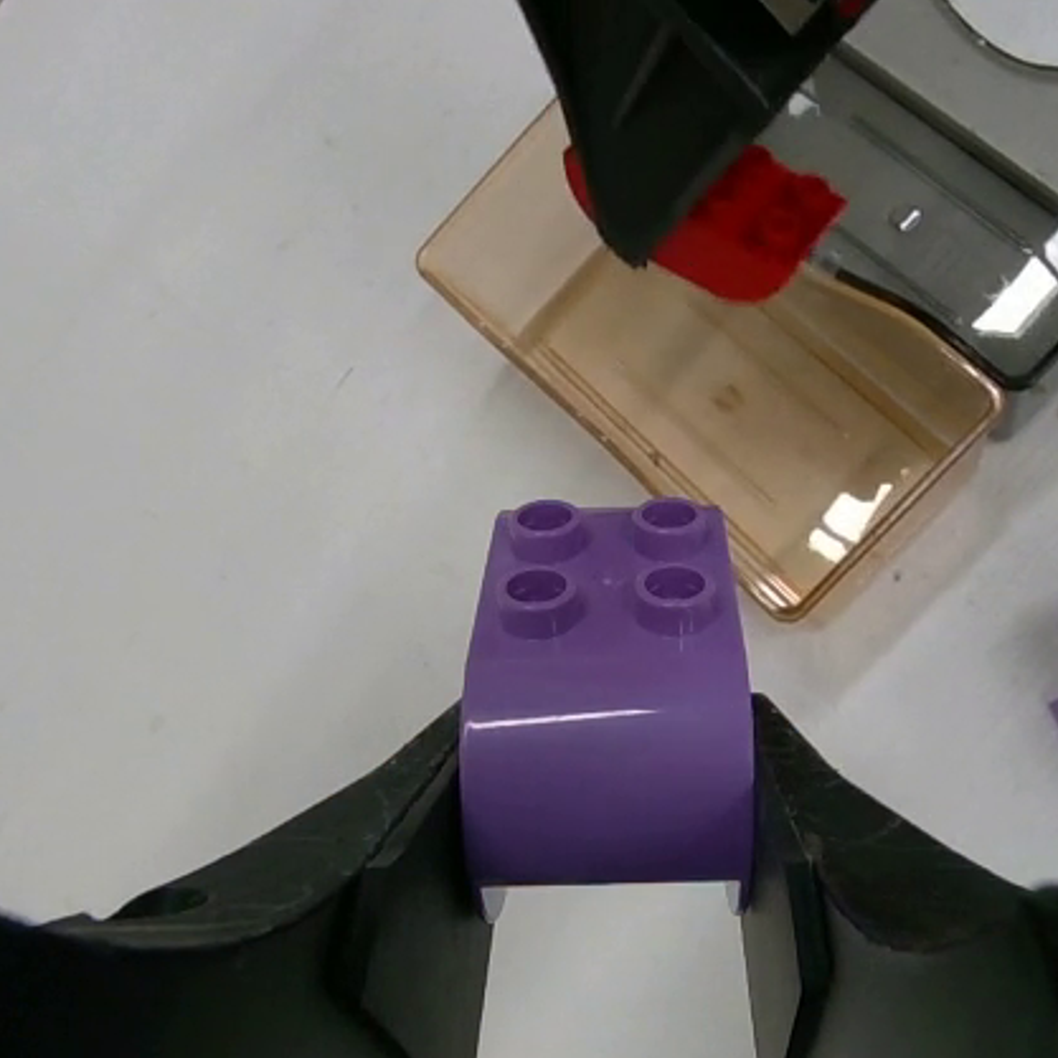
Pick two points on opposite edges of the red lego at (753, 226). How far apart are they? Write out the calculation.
True size ~ 3.3 cm
Edge pixels: (705, 288), (794, 174)
Size in pixels = sqrt((794 - 705)**2 + (288 - 174)**2) = 145 px
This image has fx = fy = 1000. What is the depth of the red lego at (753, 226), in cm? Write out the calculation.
Depth = focal length * true size / size in pixels = 1000 * 3.3 / 145 = 22.8 cm
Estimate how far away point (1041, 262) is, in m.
0.263
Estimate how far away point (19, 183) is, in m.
0.429
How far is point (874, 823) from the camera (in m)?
0.093
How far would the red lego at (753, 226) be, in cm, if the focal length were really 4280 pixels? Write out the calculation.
Depth = focal length * true size / size in pixels = 4280 * 3.3 / 145 = 97.4 cm
